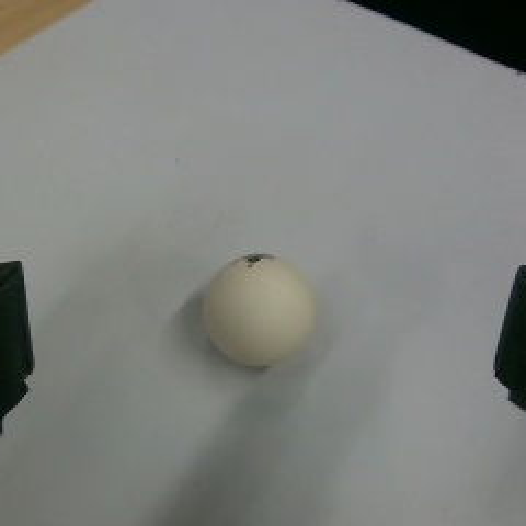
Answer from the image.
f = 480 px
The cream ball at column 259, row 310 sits 155mm from the camera.
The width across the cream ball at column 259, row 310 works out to 40mm.
